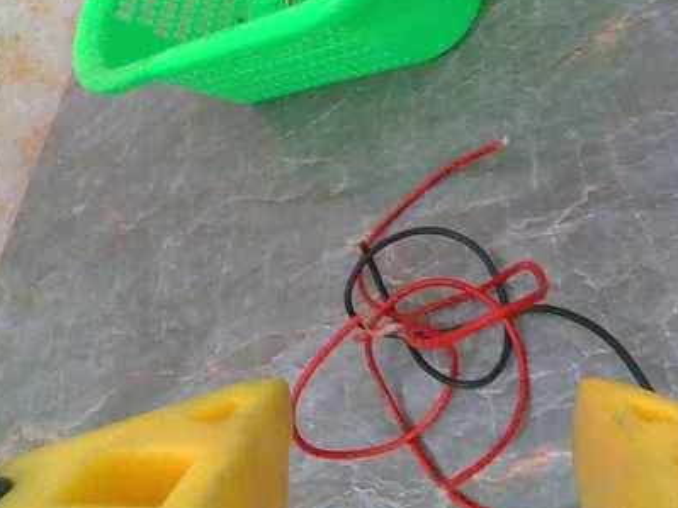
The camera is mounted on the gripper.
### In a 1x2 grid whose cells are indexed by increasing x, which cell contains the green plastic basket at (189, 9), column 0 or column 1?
column 0

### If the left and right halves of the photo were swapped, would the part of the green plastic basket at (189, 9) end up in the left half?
no

